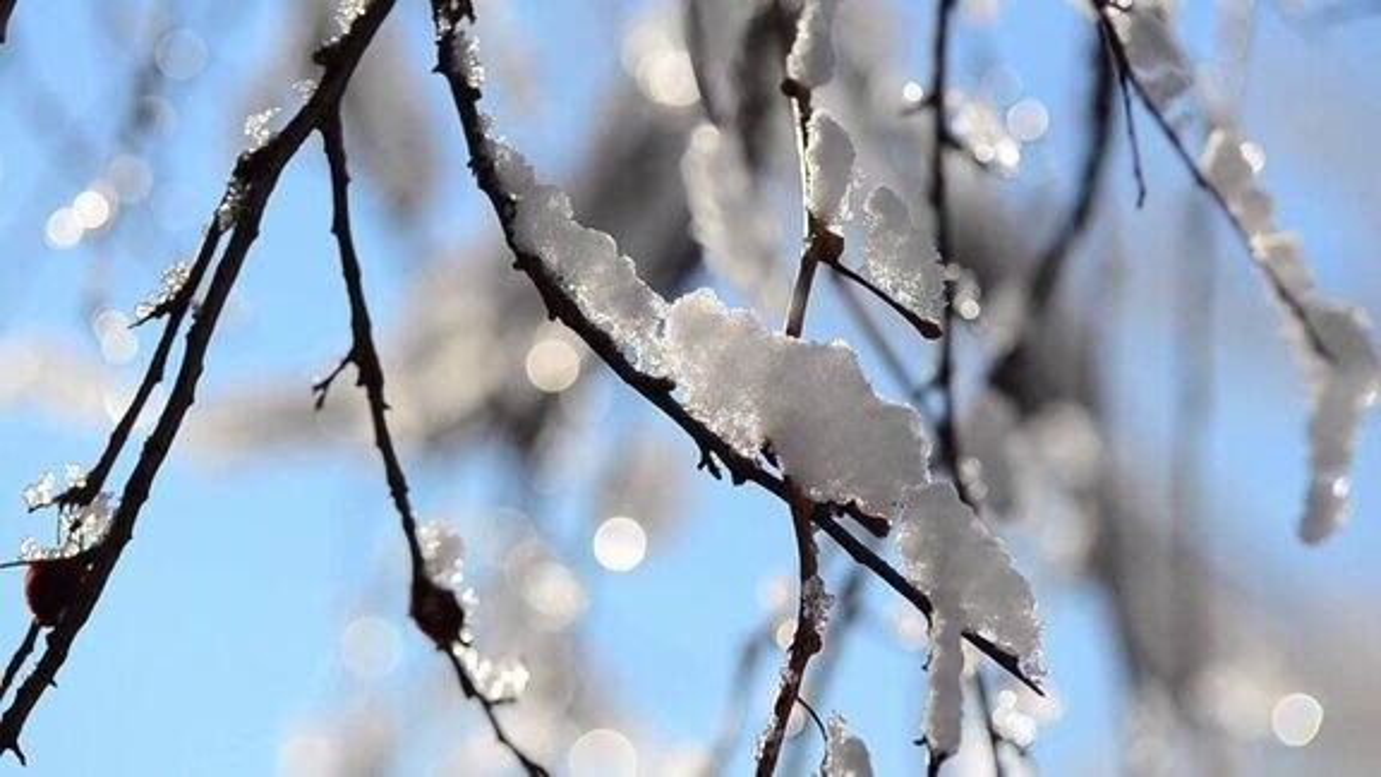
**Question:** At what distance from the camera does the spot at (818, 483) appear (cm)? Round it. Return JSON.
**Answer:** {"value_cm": 47}

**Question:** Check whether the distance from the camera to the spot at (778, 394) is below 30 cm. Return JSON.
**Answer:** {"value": false}

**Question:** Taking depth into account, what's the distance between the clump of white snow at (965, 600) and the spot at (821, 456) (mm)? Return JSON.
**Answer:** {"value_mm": 30}

